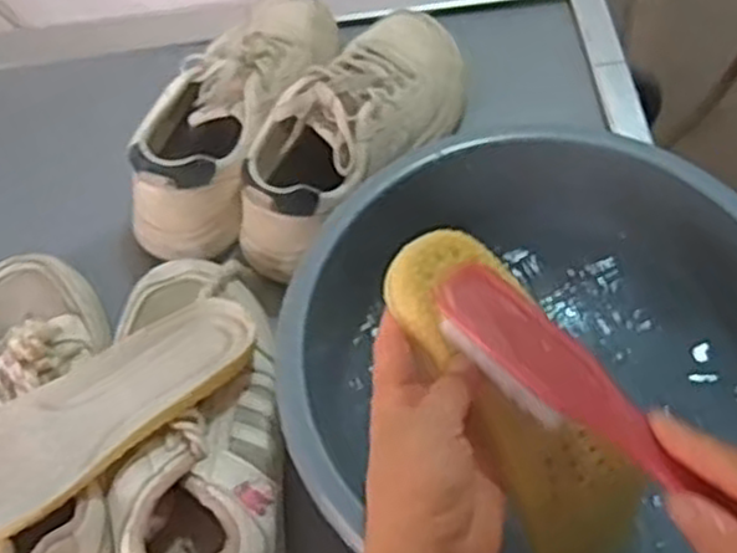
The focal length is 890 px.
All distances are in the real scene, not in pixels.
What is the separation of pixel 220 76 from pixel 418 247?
0.824 feet

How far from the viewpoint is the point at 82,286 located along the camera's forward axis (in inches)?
24.34

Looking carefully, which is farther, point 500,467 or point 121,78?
point 121,78

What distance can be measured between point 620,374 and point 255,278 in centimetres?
26.0

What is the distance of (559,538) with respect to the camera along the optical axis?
0.465 meters

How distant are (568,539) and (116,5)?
0.911 meters

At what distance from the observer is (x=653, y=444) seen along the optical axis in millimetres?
399

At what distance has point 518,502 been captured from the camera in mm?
452

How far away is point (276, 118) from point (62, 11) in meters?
0.632

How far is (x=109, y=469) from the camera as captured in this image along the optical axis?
51.7cm

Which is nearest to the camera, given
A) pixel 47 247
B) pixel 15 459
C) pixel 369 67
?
pixel 15 459

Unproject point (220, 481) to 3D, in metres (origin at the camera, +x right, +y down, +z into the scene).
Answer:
(-0.084, 0.116, 0.510)

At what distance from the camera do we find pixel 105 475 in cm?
51.4

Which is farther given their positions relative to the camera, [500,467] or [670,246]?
[670,246]

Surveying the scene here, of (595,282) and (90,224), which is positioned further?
(90,224)

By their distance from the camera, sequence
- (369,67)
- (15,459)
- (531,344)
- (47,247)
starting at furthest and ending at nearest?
(47,247) > (369,67) > (15,459) > (531,344)

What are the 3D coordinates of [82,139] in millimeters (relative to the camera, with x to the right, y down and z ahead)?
(-243, -117, 765)

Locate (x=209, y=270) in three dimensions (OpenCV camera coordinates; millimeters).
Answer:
(-107, -4, 602)

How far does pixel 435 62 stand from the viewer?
685 mm

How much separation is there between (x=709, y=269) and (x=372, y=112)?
0.245 meters

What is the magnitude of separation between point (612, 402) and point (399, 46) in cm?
36.7

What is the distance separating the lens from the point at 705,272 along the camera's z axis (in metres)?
0.553

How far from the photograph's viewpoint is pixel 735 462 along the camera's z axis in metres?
0.379
